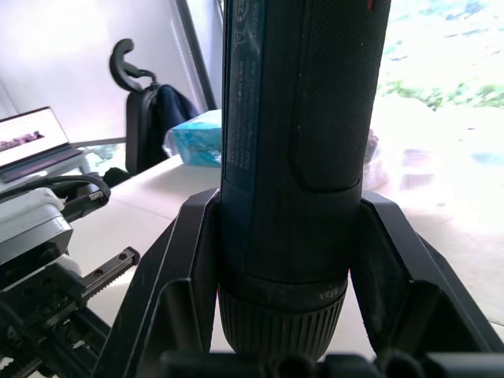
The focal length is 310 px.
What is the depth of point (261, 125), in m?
0.065
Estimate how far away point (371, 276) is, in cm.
7.2
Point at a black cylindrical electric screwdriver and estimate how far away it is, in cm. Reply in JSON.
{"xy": [302, 58], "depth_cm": 5.9}
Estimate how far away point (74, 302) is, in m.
0.171
